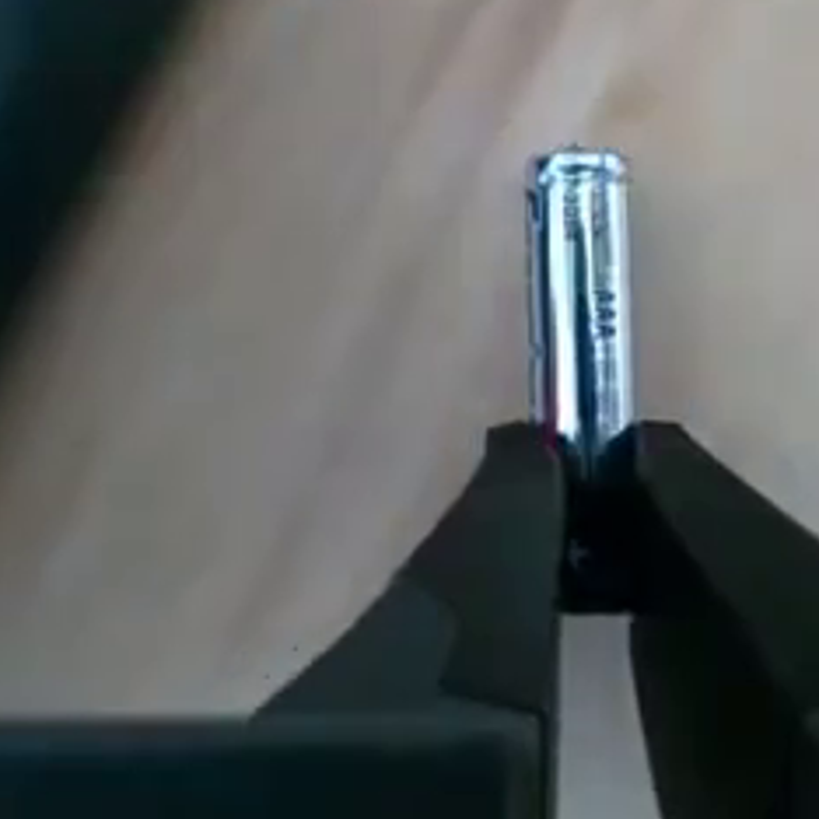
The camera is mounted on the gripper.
If you measured the slim silver cylindrical battery located at (582, 288) with a tape, what would you get along its longest side, in centimeters? Answer: 2.9
Where along the depth axis is the slim silver cylindrical battery located at (582, 288), counting from the camera, in centimeters? Answer: 10.2
